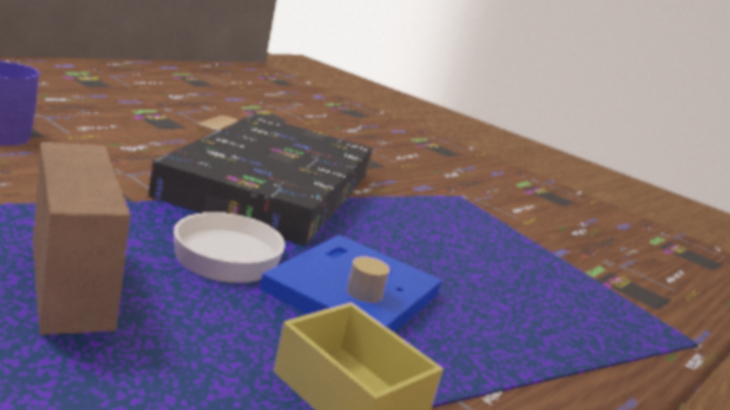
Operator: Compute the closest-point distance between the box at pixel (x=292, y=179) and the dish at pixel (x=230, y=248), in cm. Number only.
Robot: 1.8
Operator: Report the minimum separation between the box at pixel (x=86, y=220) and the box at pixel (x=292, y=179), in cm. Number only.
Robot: 11.3
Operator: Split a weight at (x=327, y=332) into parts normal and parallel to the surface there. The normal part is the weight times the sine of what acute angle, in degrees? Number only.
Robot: 0
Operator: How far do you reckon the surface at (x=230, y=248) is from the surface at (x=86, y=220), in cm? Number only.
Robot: 18.7
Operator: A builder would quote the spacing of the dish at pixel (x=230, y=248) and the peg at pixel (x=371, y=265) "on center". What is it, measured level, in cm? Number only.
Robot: 12.3
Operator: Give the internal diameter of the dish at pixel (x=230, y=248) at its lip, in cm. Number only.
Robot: 8.8
